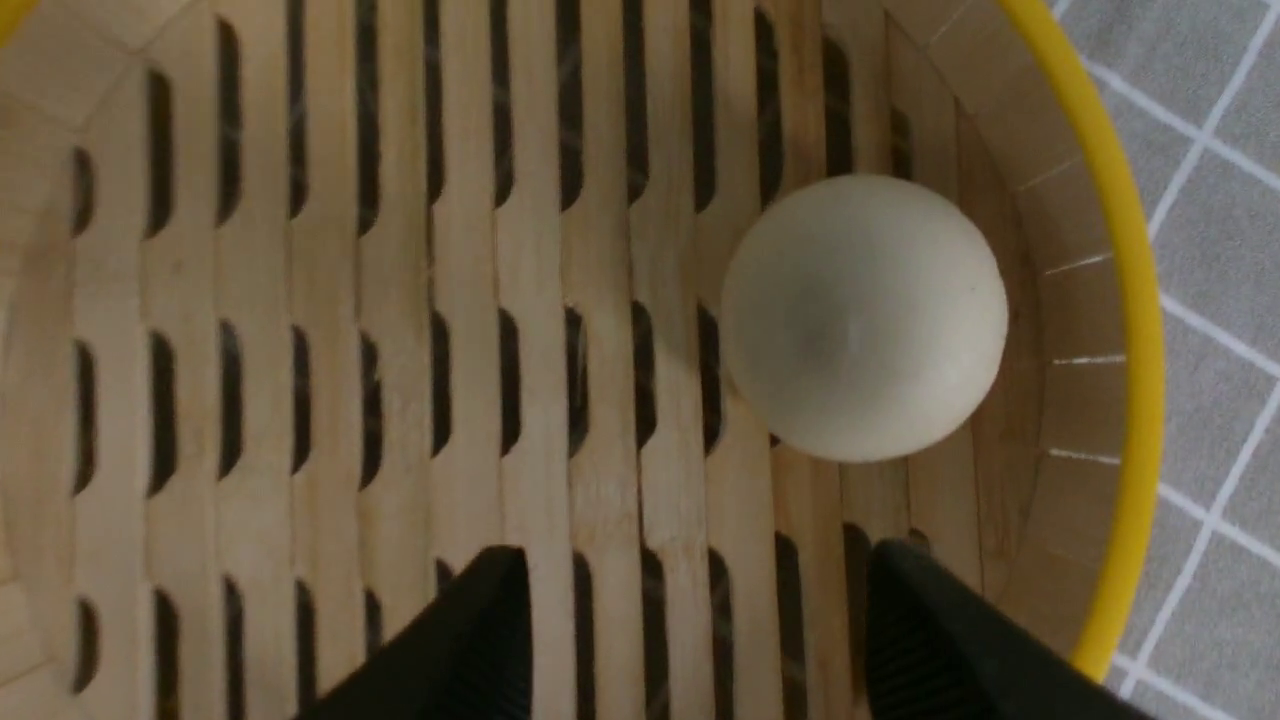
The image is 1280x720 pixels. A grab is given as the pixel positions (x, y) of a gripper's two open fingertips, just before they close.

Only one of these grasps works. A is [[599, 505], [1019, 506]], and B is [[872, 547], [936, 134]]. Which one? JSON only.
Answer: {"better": "B", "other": "slips"}

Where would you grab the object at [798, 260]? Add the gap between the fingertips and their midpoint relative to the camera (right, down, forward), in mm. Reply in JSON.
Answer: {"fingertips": [[760, 155], [920, 498]], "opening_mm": 73, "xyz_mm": [35, -10, 175]}

